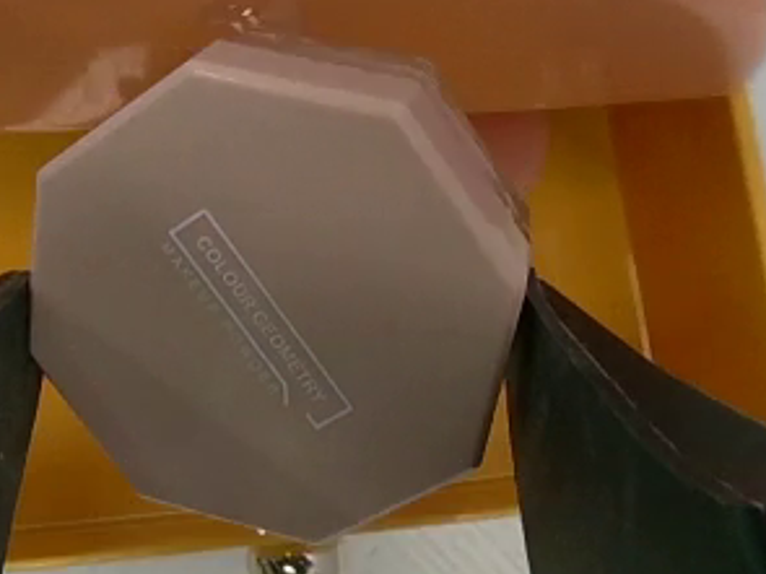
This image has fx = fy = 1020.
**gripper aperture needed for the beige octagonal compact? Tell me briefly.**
About 6.6 centimeters across.

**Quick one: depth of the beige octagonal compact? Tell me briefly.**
About 13.0 centimeters.

